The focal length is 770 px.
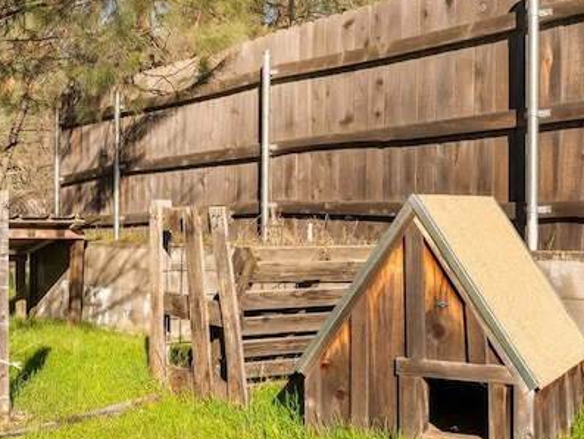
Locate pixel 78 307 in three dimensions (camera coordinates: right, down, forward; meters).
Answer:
(-2.98, 1.22, 10.55)

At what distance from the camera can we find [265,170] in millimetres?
8661

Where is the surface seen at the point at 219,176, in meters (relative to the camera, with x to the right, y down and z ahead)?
(-0.89, -0.53, 9.50)

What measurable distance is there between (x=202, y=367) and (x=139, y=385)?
2.35ft

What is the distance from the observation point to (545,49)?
248 inches

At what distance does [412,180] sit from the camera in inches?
285

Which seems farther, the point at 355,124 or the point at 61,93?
the point at 61,93

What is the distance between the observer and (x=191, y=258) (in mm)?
6501

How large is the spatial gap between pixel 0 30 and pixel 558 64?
25.1ft

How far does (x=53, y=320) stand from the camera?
10.8 m

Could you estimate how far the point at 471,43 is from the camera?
6.83 m

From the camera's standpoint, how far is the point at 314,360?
203 inches

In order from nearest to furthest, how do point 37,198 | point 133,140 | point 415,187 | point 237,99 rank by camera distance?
point 415,187
point 237,99
point 133,140
point 37,198

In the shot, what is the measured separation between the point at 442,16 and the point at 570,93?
1497 mm

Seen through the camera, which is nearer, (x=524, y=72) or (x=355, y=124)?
(x=524, y=72)

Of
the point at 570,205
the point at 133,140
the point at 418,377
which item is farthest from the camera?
the point at 133,140

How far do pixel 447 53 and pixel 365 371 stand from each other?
332cm

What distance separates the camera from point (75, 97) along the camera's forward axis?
1235 cm

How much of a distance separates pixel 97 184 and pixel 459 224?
8.00 meters

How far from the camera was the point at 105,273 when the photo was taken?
10212mm

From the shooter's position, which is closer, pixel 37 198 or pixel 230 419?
pixel 230 419

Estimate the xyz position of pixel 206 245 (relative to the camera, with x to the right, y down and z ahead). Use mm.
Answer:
(-964, 290, 8672)

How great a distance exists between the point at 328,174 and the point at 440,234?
11.4ft
